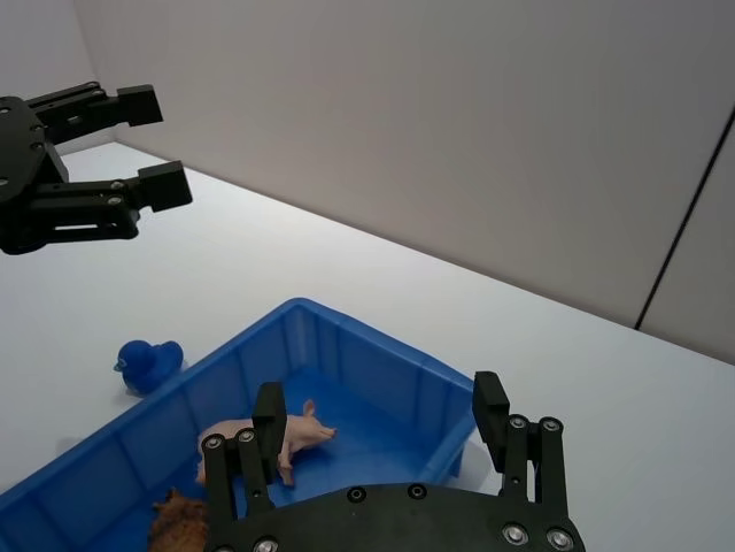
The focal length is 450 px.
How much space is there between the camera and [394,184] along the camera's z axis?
556 millimetres

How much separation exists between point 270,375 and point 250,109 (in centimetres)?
42.4

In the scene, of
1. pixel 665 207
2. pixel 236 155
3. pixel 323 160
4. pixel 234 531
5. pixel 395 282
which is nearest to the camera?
pixel 234 531

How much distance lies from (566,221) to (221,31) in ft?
1.656

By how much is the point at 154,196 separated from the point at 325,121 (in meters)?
0.412

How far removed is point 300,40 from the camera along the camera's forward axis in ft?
1.764

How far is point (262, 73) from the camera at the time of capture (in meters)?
0.596

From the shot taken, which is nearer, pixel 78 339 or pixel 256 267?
pixel 78 339

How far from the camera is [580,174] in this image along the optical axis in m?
0.425

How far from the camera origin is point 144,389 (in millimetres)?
376

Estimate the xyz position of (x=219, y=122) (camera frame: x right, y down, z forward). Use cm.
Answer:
(-22.3, -23.6, 69.1)

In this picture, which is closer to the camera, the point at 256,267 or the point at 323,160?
the point at 256,267

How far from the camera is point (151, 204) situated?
197 mm

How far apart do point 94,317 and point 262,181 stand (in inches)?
12.57

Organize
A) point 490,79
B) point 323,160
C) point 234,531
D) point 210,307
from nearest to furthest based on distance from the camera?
1. point 234,531
2. point 490,79
3. point 210,307
4. point 323,160

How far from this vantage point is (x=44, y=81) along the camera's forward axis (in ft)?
2.561

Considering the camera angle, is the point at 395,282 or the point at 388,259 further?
the point at 388,259

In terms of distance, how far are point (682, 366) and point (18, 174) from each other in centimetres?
50.8

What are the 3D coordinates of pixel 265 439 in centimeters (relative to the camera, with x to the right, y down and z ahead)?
(-3.3, 5.4, 15.0)

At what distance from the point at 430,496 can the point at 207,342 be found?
375 millimetres

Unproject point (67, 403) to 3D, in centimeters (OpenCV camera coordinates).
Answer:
(-25.5, 10.8, 38.3)

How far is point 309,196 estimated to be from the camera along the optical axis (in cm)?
64.9

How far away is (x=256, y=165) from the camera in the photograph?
0.687m
